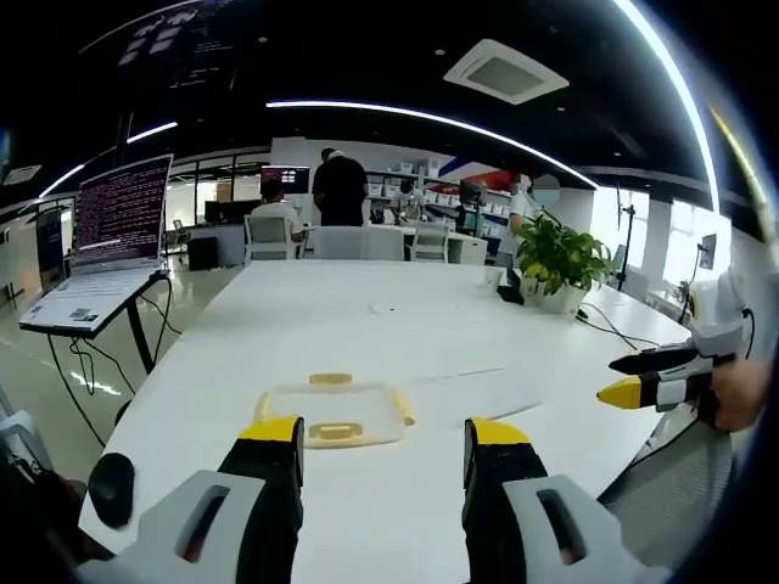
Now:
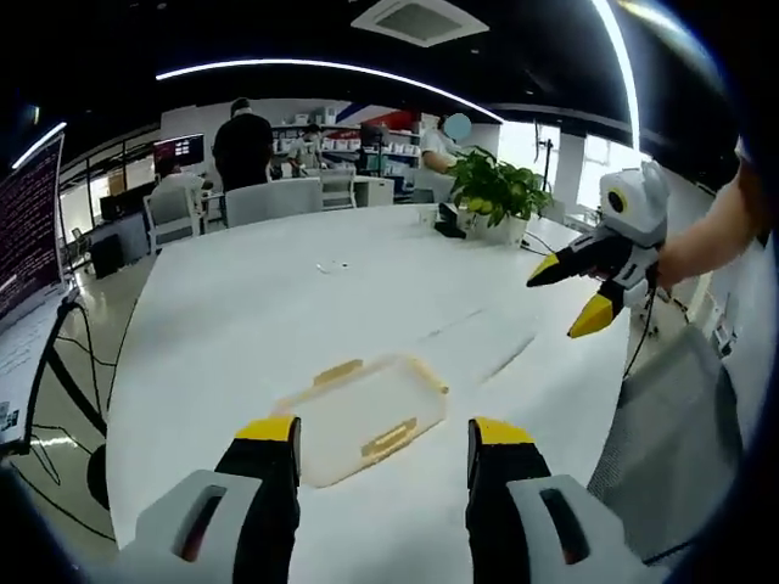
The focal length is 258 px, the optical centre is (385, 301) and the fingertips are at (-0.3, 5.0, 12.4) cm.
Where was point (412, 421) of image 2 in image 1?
[356, 426]
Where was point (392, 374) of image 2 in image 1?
[376, 396]
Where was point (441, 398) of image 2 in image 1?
[402, 426]
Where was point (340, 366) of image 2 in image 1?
[333, 375]
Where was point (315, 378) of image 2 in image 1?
[311, 377]
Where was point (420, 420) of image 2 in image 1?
[369, 432]
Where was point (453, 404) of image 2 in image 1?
[412, 435]
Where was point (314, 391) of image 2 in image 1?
[307, 387]
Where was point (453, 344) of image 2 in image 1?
[447, 390]
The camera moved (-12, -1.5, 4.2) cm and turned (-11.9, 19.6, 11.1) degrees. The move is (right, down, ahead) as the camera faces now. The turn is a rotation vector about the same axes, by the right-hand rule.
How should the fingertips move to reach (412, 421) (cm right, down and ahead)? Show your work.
Match in image 1: (356, 426)
Lens distortion: small
With the camera's turn undone = (356, 426) rotated by (11.9, -19.6, -11.1) degrees = (287, 384)
Disparity in x = 287 - 412 = -125 px
Pixels from centre = 287 - 385 = -98 px
Depth = (focal length * move right - pixels from centre * move ahead) / disparity = (258 * (-12) - (-98) * 4.2) / (-125) = (-3096 - (-411.6)) / (-125) = -2684.4 / (-125) = 21.5 cm
Right of the camera ≈ 2.4 cm
Down from the camera ≈ 10.9 cm
Offset = (right, down, depth) - fingertips = (2.4, 10.9, 21.5) - (-0.3, 5.0, 12.4) = (2.7, 5.9, 9.1) cm
Would closing now pinch that exact spot? no
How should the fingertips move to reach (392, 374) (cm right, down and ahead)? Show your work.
Match in image 1: (376, 396)
Lens distortion: small
With the camera's turn undone = (376, 396) rotated by (11.9, -19.6, -11.1) degrees = (300, 351)
Disparity in x = 300 - 392 = -92 px
Pixels from centre = 300 - 385 = -85 px
Depth = (focal length * move right - pixels from centre * move ahead) / disparity = (258 * (-12) - (-85) * 4.2) / (-92) = (-3096 - (-357)) / (-92) = -2739 / (-92) = 29.8 cm
Right of the camera ≈ 0.8 cm
Down from the camera ≈ 8.6 cm
Offset = (right, down, depth) - fingertips = (0.8, 8.6, 29.8) - (-0.3, 5.0, 12.4) = (1.1, 3.6, 17.4) cm
Would closing now pinch that exact spot? no
